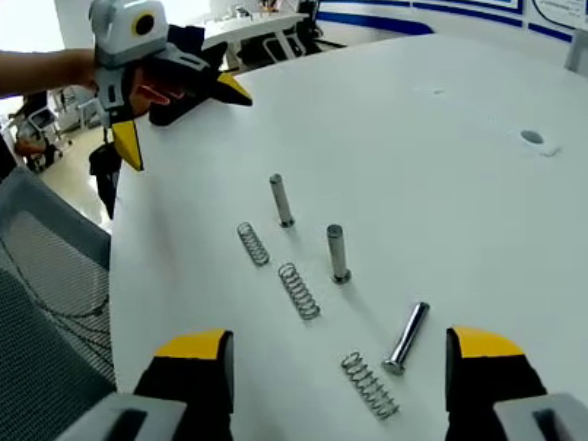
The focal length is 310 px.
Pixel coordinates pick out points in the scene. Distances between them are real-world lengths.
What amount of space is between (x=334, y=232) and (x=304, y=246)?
7.5 cm

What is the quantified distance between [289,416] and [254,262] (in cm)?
14.7

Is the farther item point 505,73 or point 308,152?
point 505,73

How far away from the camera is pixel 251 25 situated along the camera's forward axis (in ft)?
6.132

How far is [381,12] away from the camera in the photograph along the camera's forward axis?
269.3cm

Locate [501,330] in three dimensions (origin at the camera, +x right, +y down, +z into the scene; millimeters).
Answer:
(151, 89, 184)

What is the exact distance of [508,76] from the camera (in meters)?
0.540

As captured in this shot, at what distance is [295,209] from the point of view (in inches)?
13.11

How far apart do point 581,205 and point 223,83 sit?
42.9 cm

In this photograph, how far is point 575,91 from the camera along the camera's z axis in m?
0.456

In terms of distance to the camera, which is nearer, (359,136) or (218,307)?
(218,307)

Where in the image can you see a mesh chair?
(16, 324)

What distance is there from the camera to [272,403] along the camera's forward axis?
18.9cm

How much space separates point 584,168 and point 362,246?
34.1 centimetres

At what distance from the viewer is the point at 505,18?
146.1 cm

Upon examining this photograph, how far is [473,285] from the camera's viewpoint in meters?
0.220

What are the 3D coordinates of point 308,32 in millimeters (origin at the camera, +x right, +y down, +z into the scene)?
(76, -1551, 2227)
